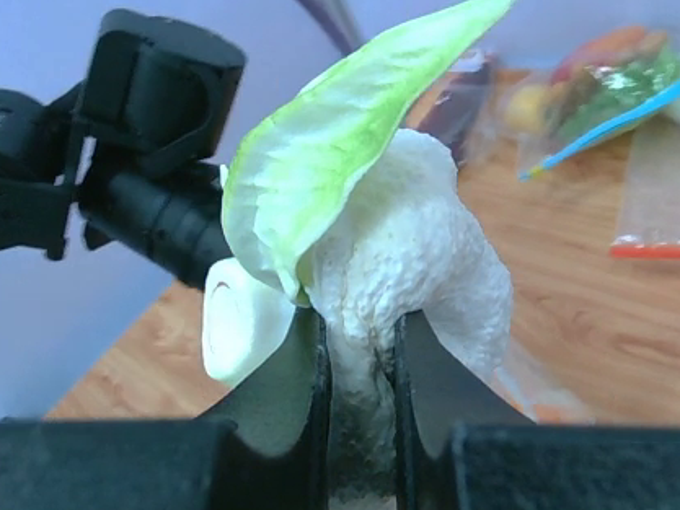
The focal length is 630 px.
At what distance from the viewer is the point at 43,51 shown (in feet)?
2.39

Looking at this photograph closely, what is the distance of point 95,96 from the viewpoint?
0.29m

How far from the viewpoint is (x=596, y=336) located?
20.24 inches

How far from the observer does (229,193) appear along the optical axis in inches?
5.14

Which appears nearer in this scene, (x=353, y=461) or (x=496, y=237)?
(x=353, y=461)

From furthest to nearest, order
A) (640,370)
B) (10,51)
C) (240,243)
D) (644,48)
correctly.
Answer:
1. (10,51)
2. (644,48)
3. (640,370)
4. (240,243)

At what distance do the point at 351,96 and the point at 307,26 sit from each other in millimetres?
901

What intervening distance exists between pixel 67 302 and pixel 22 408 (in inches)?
5.56

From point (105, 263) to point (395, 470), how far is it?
78.3 centimetres

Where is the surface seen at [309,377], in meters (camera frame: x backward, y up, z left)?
(-0.100, -0.019, 0.005)

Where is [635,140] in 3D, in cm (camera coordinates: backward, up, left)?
(-59.2, 11.0, -28.6)

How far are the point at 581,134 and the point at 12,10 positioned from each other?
62.0 centimetres

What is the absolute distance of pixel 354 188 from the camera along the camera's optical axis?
0.13 m

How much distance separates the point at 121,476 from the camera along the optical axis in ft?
0.11

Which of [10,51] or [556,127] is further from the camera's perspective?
[10,51]

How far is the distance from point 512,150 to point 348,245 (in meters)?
0.63

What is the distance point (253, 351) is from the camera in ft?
0.47

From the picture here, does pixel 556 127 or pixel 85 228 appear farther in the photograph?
pixel 556 127

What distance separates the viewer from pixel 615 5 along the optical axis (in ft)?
2.24

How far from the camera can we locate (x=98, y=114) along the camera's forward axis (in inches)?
11.57

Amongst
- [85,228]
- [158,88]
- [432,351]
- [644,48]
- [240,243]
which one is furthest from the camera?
[644,48]

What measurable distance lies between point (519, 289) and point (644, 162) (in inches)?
6.57

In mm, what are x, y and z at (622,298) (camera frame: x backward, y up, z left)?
(-525, -37, -240)
